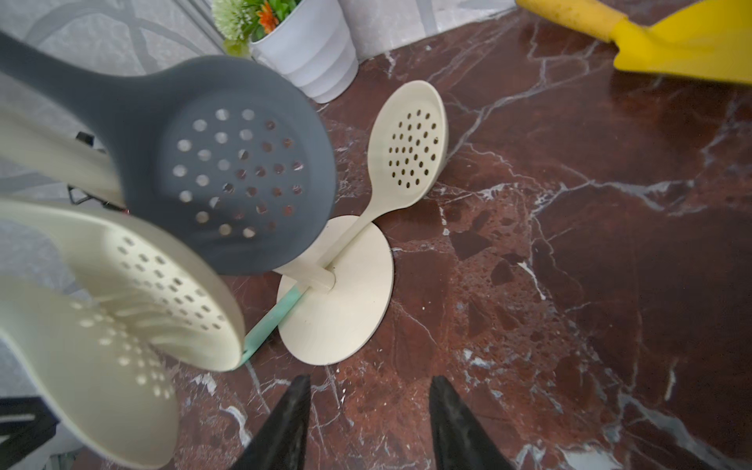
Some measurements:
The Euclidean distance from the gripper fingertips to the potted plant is 0.377 meters.
